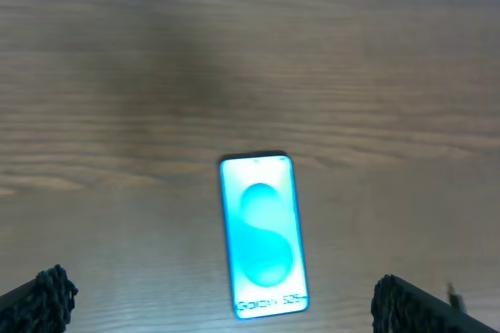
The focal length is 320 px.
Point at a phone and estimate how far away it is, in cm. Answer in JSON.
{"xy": [266, 266], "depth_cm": 31.4}
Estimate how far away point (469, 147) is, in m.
0.378
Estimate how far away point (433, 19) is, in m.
0.398
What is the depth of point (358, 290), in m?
0.334
